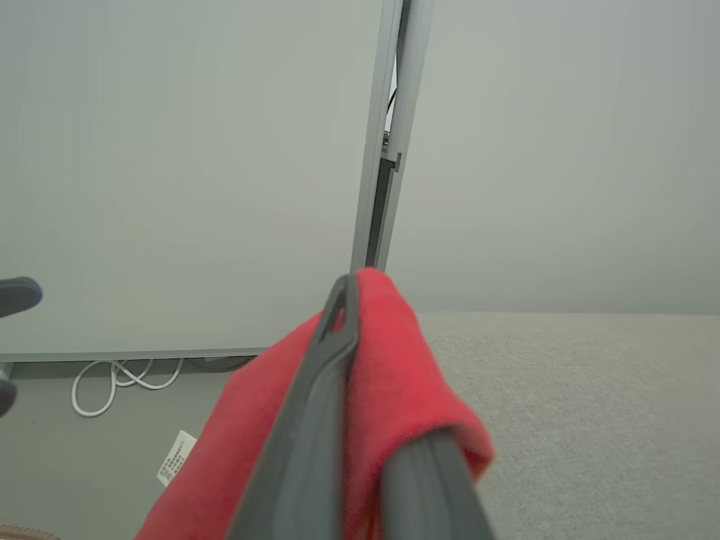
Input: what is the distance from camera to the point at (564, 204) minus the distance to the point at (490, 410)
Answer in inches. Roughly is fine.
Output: approximately 17 inches
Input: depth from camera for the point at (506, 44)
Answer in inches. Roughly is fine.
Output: approximately 23 inches
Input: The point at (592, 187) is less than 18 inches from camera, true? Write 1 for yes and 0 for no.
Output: 0
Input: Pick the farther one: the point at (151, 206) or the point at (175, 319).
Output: the point at (175, 319)
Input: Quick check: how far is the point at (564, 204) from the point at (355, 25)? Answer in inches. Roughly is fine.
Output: approximately 21 inches
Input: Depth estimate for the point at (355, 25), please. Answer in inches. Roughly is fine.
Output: approximately 21 inches
